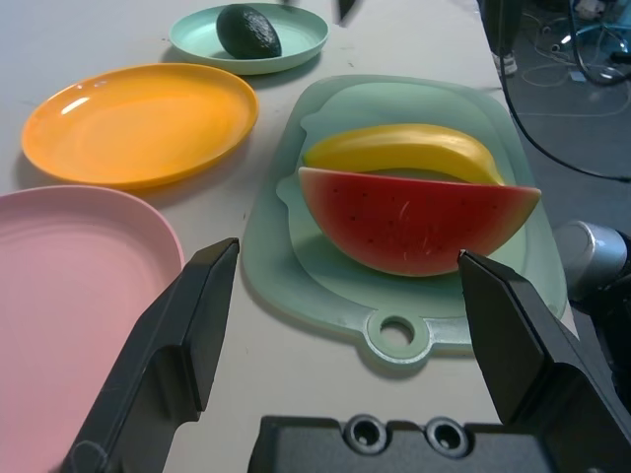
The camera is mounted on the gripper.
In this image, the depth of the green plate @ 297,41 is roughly 49.1 cm.
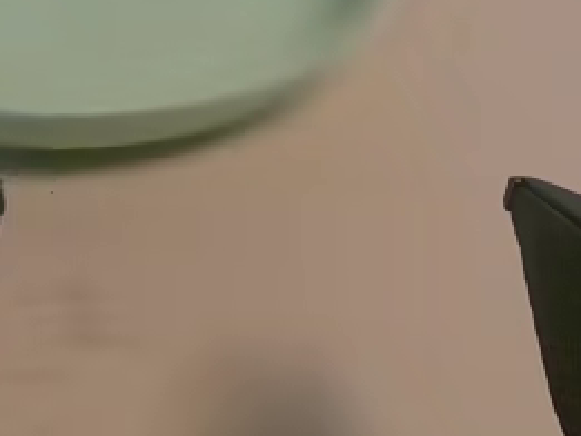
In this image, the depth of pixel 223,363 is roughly 17.0 cm.
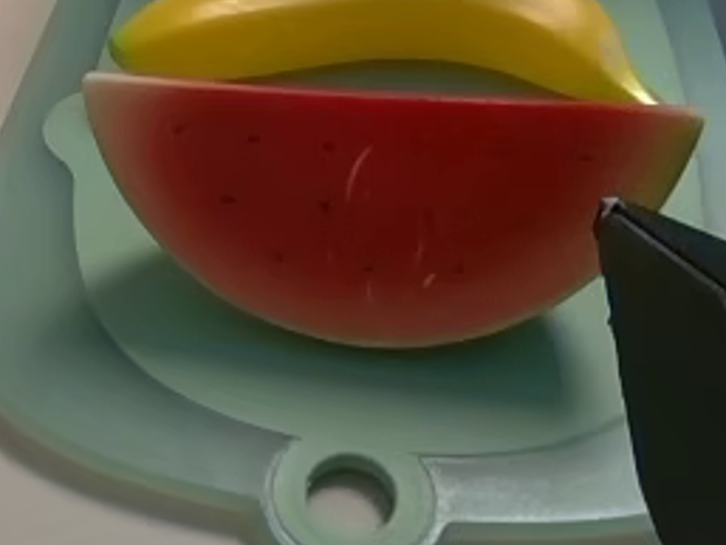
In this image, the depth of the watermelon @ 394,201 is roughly 23.7 cm.
